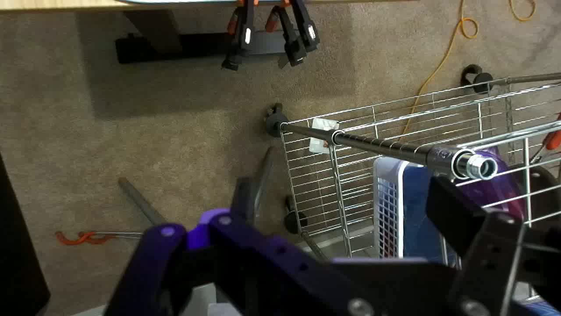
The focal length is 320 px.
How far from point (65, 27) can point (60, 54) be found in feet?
0.302

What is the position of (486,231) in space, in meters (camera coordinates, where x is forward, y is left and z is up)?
(0.108, -0.068, -0.025)

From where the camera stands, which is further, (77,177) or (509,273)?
(77,177)

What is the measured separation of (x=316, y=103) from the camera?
131.7cm

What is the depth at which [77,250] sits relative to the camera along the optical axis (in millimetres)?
1170

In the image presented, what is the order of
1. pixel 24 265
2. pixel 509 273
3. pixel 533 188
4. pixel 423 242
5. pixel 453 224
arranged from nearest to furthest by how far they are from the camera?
1. pixel 509 273
2. pixel 453 224
3. pixel 423 242
4. pixel 533 188
5. pixel 24 265

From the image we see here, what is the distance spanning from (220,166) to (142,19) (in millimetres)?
615

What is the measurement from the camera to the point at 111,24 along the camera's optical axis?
3.651ft

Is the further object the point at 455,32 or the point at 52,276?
the point at 455,32

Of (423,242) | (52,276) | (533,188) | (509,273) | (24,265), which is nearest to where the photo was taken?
(509,273)

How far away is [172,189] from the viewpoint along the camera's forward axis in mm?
1218

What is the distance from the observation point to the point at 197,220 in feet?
4.118

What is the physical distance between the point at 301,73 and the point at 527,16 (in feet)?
3.655

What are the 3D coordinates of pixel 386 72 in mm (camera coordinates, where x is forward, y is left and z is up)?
(1375, -444, 368)

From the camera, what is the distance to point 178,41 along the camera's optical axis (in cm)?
98.4

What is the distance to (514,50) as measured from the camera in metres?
1.494

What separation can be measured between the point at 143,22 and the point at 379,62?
3.126ft

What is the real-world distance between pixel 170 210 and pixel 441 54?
1319 mm

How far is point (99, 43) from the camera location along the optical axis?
111.1cm

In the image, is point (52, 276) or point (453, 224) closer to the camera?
point (453, 224)

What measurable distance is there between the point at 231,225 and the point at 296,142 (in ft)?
3.914

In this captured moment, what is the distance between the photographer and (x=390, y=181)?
546mm

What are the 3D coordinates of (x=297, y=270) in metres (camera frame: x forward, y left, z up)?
(0.084, -0.004, -0.029)
